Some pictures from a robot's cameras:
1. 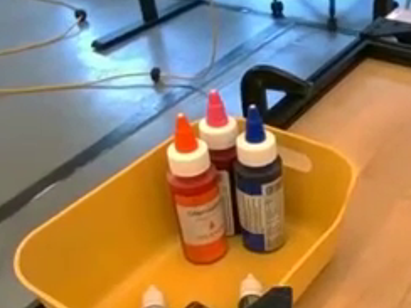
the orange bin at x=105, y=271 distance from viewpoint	1.3 ft.
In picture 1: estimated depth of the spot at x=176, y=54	9.4 ft.
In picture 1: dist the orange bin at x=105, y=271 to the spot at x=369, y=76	1.3 ft.
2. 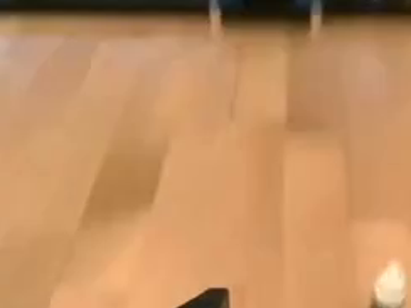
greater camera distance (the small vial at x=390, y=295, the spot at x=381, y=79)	The spot at x=381, y=79.
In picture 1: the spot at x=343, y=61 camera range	2.1 ft.
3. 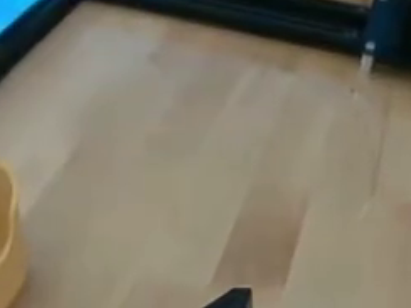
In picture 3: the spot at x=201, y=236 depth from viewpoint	1.3 ft.
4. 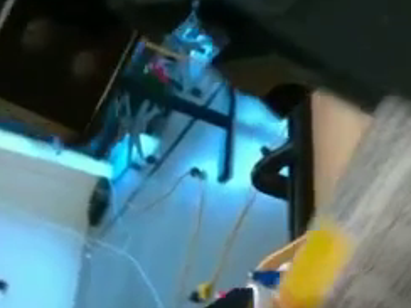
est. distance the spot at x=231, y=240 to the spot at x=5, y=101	8.6 ft.
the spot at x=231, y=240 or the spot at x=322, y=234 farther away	The spot at x=231, y=240.
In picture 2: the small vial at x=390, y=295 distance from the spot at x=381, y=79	0.9 ft.
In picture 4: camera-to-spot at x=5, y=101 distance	0.5 ft.
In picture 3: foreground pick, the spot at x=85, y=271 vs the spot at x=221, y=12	The spot at x=85, y=271.
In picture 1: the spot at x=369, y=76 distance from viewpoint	2.1 ft.
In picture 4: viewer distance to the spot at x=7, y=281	14.5 ft.
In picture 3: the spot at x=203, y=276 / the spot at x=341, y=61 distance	1.0 ft.
